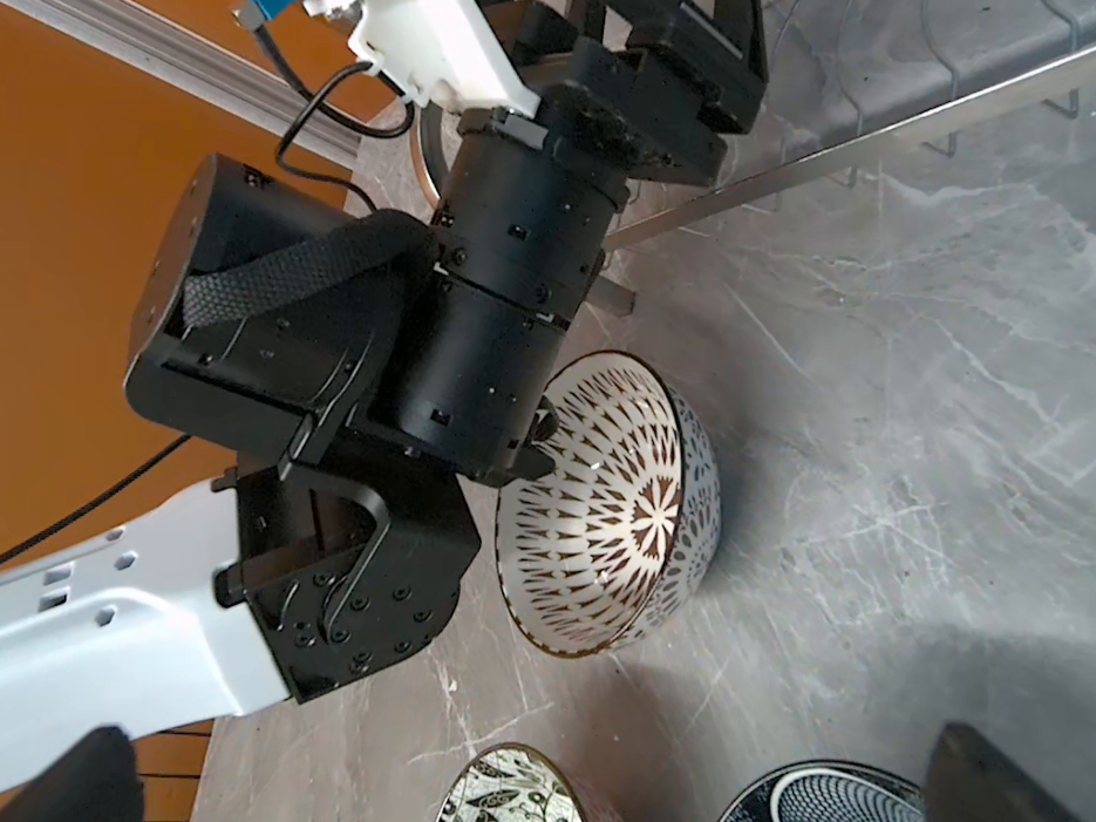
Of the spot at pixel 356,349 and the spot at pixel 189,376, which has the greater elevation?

spot at pixel 189,376

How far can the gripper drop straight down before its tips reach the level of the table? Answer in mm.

198

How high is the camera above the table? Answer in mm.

264

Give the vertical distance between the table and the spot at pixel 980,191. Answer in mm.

0

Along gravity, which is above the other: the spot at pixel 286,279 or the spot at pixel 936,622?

spot at pixel 286,279

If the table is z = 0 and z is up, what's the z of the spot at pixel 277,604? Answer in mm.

169

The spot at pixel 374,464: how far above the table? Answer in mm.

156

